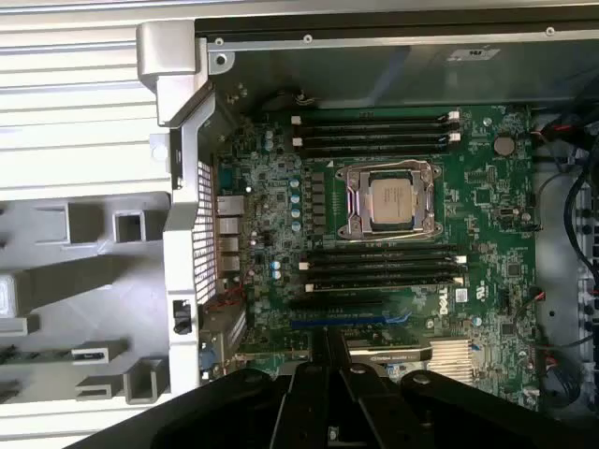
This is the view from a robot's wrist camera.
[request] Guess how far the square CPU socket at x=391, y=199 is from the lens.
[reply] Somewhere near 0.35 metres.
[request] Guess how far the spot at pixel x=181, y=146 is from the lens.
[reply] Somewhere near 0.22 metres.
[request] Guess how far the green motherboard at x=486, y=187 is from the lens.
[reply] Somewhere near 0.35 metres.
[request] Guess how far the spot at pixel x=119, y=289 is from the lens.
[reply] Somewhere near 0.37 metres.
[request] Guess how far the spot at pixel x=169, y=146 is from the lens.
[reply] Somewhere near 0.22 metres.
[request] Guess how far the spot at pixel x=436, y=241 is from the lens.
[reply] Somewhere near 0.36 metres.
